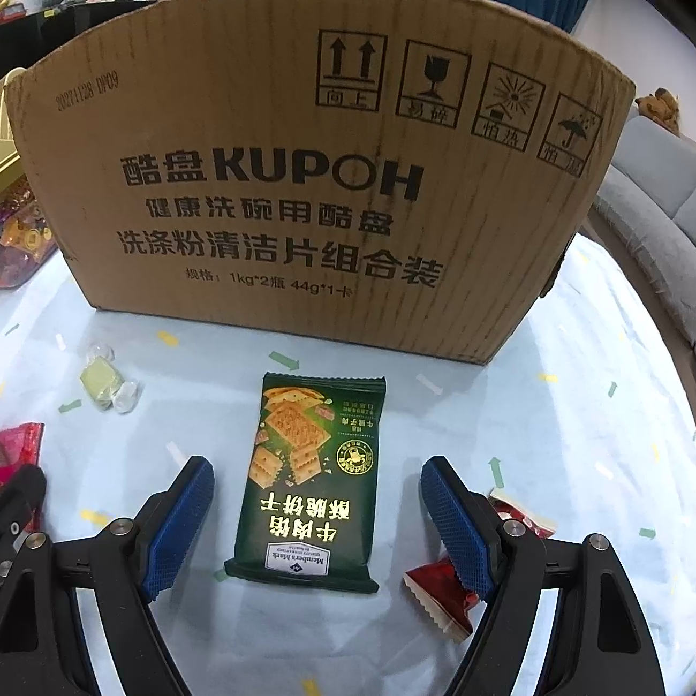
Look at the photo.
The camera depth at the brown cardboard box @ <376, 172> is 8.3 cm.
A gripper closing on the dark green snack pack @ <308, 506> needs an opening of about 4.6 cm.
